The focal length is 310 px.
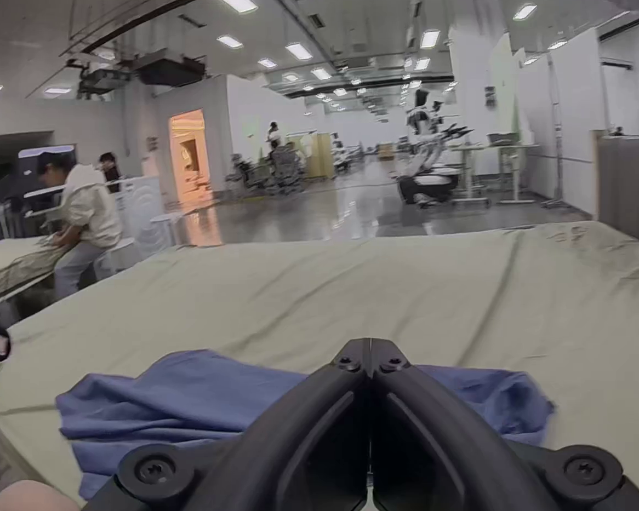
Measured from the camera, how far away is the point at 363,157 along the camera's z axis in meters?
7.868

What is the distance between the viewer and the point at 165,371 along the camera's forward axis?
0.510 metres

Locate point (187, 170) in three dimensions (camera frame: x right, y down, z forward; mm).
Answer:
(-3684, -2205, 7960)

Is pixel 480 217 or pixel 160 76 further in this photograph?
pixel 160 76

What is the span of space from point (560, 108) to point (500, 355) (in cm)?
336.9

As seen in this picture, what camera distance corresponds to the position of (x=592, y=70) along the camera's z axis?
1592mm

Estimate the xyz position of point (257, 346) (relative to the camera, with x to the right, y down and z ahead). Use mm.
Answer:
(-121, 176, 585)

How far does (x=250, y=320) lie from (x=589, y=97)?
3.103 m

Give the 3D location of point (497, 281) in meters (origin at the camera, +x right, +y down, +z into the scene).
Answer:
(0.428, 0.073, 0.676)

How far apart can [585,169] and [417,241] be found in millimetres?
2483

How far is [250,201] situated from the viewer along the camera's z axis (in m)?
6.597

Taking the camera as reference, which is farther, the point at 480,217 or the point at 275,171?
the point at 275,171

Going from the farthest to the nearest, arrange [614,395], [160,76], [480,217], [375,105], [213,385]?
[375,105] > [160,76] > [480,217] > [213,385] > [614,395]

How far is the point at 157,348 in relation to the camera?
0.605 m

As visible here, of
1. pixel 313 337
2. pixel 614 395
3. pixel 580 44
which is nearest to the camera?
pixel 614 395

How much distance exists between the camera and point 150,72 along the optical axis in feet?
18.628

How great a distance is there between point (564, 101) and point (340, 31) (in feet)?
24.698

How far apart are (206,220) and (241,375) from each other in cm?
514.7

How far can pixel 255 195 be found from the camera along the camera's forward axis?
7.057 meters

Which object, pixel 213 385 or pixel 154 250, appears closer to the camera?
pixel 213 385

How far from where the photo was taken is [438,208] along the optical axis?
3.672m

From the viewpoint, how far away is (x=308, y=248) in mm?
1182

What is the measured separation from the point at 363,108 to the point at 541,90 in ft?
18.274
